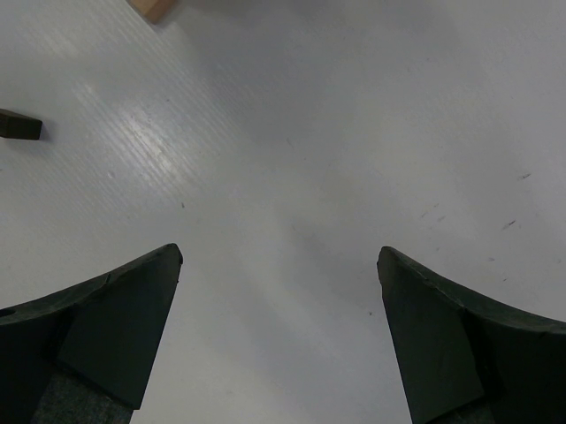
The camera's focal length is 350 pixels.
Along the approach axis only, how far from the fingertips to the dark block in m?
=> 0.106
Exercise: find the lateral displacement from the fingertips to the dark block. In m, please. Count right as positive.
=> -0.174
